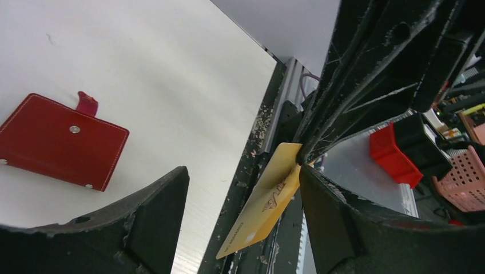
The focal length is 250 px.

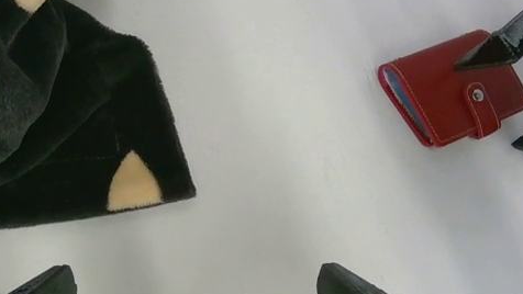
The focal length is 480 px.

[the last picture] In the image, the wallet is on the right.
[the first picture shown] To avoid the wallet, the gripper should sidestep right.
